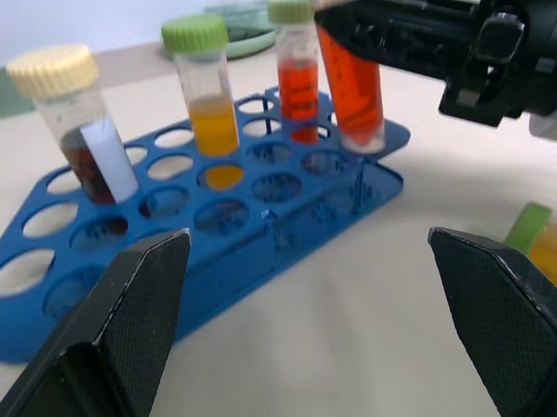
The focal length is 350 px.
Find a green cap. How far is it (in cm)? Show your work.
Position in the image: (192, 34)
Endpoints: (162, 39), (226, 29)
Size in the image = √((226 - 162)² + (39 - 29)²) = 65 px
Real size ≈ 3.4 cm
Depth = focal length × real size / size in the image = 350 × 3.4 / 65 = 18.3 cm
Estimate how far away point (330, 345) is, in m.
0.165
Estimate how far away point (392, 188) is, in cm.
24.9
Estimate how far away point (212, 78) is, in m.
0.189
